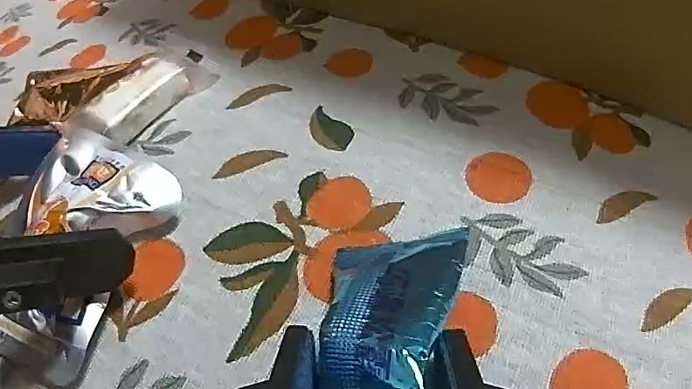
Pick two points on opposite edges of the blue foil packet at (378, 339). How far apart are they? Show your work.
Actual size ~ 2.5 cm
Opposite edges: (320, 333), (432, 345)
Apparent size = sqrt((432 - 320)**2 + (345 - 333)**2) = 113 px
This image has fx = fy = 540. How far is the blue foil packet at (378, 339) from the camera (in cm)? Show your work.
Distance from the camera = focal length * actual size / apparent size = 540 * 2.5 / 113 = 11.9 cm
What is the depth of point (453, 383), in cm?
9.6
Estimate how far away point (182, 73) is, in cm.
19.9
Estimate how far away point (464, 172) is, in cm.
17.0
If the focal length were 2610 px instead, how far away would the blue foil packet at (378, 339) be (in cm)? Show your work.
Distance from the camera = focal length * actual size / apparent size = 2610 * 2.5 / 113 = 57.7 cm
